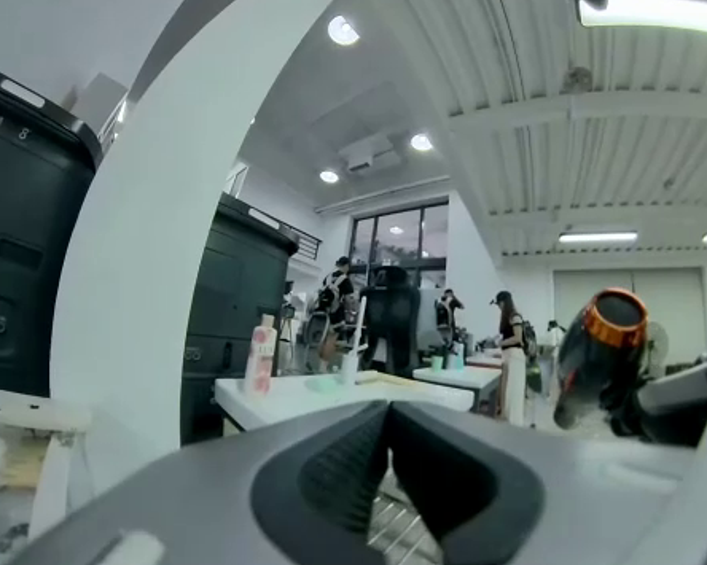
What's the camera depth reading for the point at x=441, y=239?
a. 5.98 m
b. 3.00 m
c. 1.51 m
a. 5.98 m

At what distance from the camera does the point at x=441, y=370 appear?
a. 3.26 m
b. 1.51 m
b. 1.51 m

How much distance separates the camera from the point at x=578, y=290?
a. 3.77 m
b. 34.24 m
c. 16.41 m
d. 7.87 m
a. 3.77 m

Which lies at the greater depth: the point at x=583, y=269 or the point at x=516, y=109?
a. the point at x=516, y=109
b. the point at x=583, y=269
b. the point at x=583, y=269

